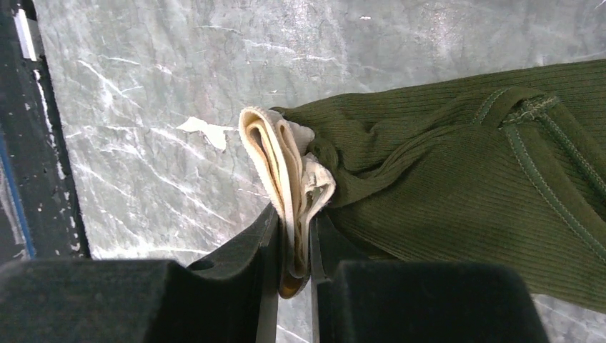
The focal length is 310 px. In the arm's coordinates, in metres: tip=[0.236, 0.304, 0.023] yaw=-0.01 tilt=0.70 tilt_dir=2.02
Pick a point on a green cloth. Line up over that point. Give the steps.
Green cloth: pixel (464, 158)
Going straight down, the gripper lands at: (307, 199)
Error right in the image ≈ 0.069 m
Error up in the image ≈ 0.031 m
Image right, in the arm's axes = (cos(yaw), sin(yaw)) = (cos(-0.01), sin(-0.01)) = (1.000, -0.010)
Image up, in the arm's axes = (-sin(yaw), cos(yaw)) = (0.010, 1.000)
Move = error right * image right + error up * image up = 0.069 * (1.000, -0.010) + 0.031 * (0.010, 1.000) = (0.069, 0.030) m
Target = tip + move = (0.236, 0.304) + (0.069, 0.030) = (0.305, 0.334) m
Length of the move = sqrt(0.069^2 + 0.030^2) = 0.075 m
Lined up to begin with (within 0.02 m)? 0.075 >= 0.02, so no
